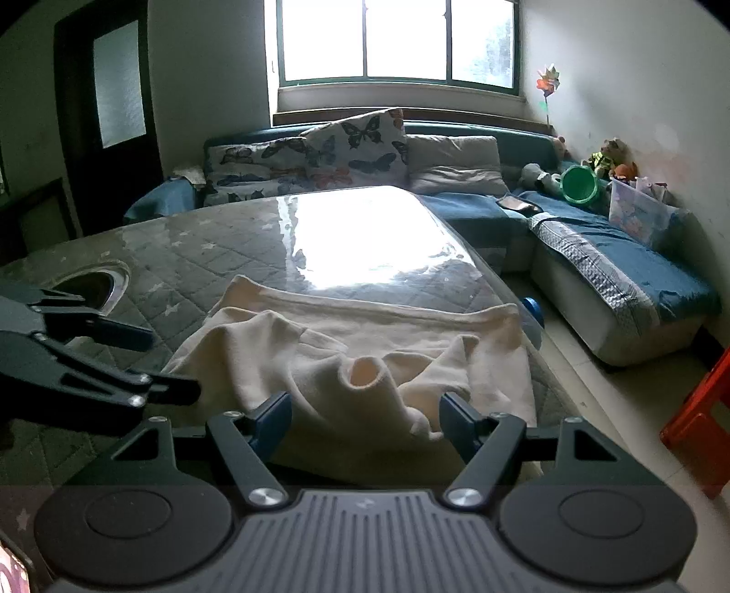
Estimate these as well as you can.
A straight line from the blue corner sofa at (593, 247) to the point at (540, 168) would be 1015 mm long.
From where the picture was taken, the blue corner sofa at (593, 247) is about 1131 mm away.
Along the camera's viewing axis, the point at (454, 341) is 225 mm out.
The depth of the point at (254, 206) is 592 mm.
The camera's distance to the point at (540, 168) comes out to 1850 mm.
